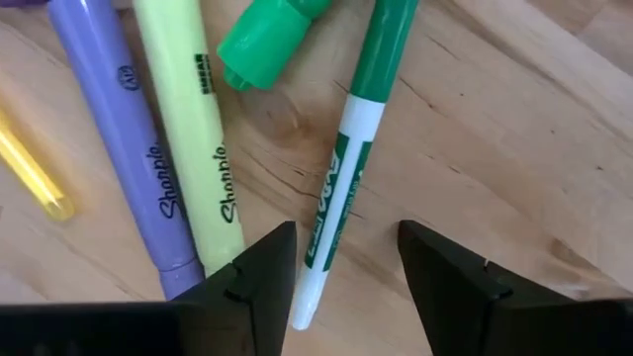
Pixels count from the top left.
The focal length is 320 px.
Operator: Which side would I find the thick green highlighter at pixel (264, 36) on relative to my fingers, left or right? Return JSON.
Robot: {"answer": "left"}
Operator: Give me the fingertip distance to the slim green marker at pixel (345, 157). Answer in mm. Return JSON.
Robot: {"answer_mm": 33}
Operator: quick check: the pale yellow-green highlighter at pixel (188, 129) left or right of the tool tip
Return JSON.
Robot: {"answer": "left"}
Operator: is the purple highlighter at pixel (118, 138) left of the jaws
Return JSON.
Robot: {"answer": true}
